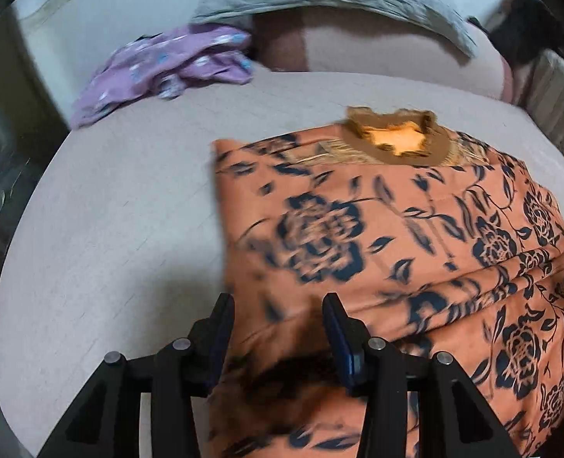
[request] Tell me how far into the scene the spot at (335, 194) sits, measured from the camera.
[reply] approx. 7.5in
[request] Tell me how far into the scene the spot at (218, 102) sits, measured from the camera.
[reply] approx. 13.7in
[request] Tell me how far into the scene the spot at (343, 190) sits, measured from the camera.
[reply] approx. 7.6in
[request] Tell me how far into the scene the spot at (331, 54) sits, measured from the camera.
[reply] approx. 16.4in
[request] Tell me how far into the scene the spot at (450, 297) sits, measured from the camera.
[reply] approx. 5.0in
